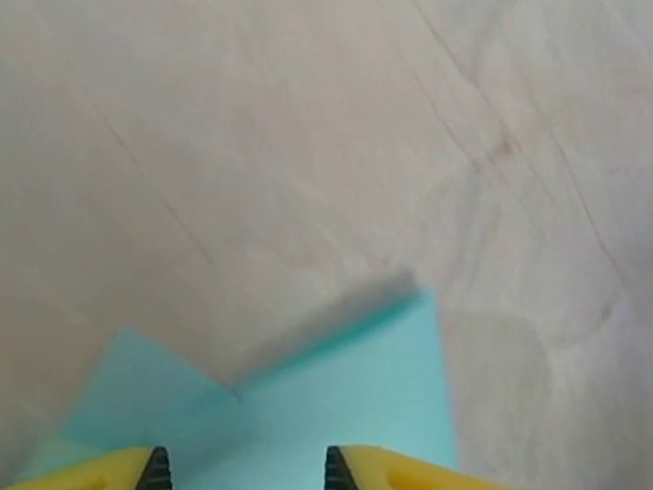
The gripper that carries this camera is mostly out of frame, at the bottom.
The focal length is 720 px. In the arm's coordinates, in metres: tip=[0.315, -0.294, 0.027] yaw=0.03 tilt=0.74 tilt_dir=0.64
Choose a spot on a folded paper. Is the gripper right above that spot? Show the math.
Folded paper: pixel (305, 412)
Spot straight below the gripper: (207, 461)
Offset right in the image ≈ 0.017 m
Offset up in the image ≈ 0.003 m
Image right, in the arm's axes = (cos(yaw), sin(yaw)) = (cos(0.03), sin(0.03)) = (1.000, 0.030)
Image up, in the arm's axes = (-sin(yaw), cos(yaw)) = (-0.030, 1.000)
Move = offset right × image right + offset up × image up = 0.017 × (1.000, 0.030) + 0.003 × (-0.030, 1.000) = (0.017, 0.004) m
New position = tip + move = (0.315, -0.294) + (0.017, 0.004) = (0.332, -0.290) m
Length of the move = √(0.017² + 0.004²) = 0.017 m
Lined up (within 0.02 m)? 0.017 < 0.02, so yes
